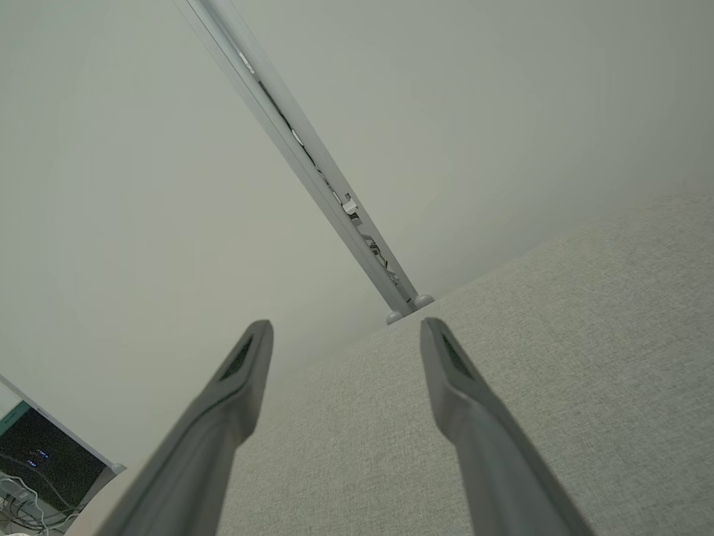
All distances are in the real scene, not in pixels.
<question>How far are the point at [364, 398] and the point at [266, 58] from each other? No need to be exact. Spell it out.</question>
<answer>fifty-seven centimetres</answer>
<question>Guess how far the point at [266, 58] is from the lens. No need to be exact. Spell it out.</question>
<answer>sixty-two centimetres</answer>
<question>Estimate the distance between the camera and the point at [85, 134]. No need to be exact. Spell it out.</question>
<answer>sixty-seven centimetres</answer>
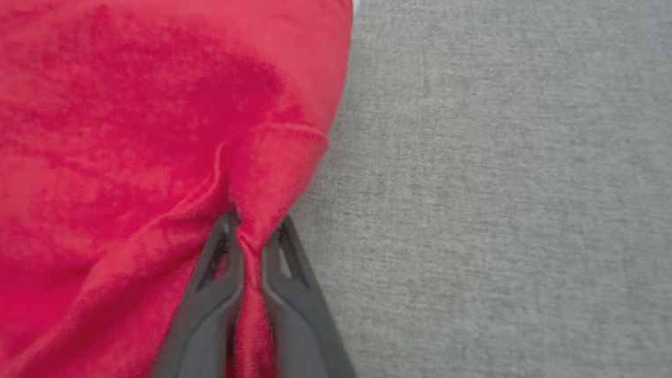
<question>How far are the point at [392, 52] and the point at [618, 287] from each other? No need to be exact. Spell it out.</question>
<answer>ten centimetres</answer>
<question>Guess how far the point at [392, 52] is from the lens. No need to be exact. Spell it out.</question>
<answer>seventeen centimetres</answer>
<question>Estimate the distance between the camera and the point at [530, 185]. No need to be exact. Spell it out.</question>
<answer>fourteen centimetres</answer>
